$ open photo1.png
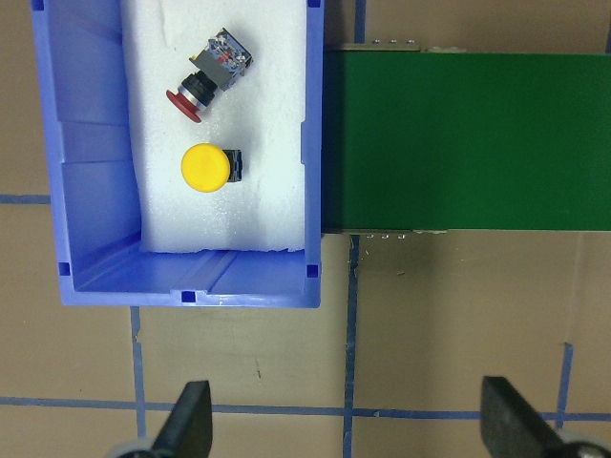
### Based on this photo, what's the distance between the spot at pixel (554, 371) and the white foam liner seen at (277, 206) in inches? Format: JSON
{"answer_in": 14.1}

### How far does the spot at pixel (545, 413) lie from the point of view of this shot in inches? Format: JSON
{"answer_in": 19.7}

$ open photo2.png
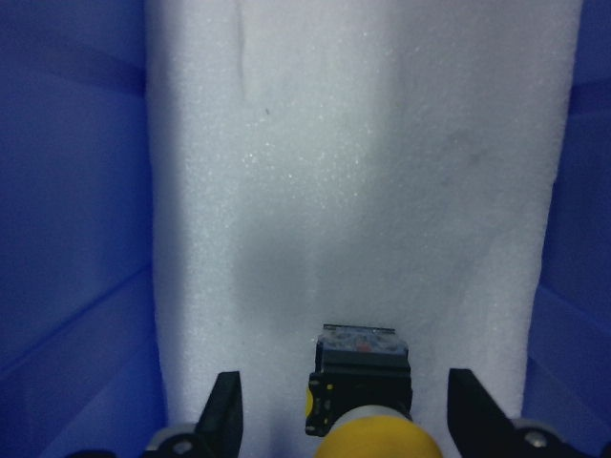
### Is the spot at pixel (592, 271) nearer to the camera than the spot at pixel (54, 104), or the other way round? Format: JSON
{"answer": "spot at pixel (54, 104)"}

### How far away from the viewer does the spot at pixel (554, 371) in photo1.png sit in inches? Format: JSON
{"answer_in": 19.3}

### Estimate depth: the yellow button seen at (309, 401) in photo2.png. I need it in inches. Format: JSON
{"answer_in": 6.3}

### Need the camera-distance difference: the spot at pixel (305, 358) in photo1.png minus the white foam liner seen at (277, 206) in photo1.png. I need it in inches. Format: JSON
{"answer_in": 2.6}

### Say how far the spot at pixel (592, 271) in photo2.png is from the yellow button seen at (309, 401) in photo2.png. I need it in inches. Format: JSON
{"answer_in": 4.4}

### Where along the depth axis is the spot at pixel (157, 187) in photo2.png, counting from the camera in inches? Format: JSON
{"answer_in": 7.3}

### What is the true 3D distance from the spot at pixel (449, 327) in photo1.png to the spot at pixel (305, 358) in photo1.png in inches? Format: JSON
{"answer_in": 6.4}

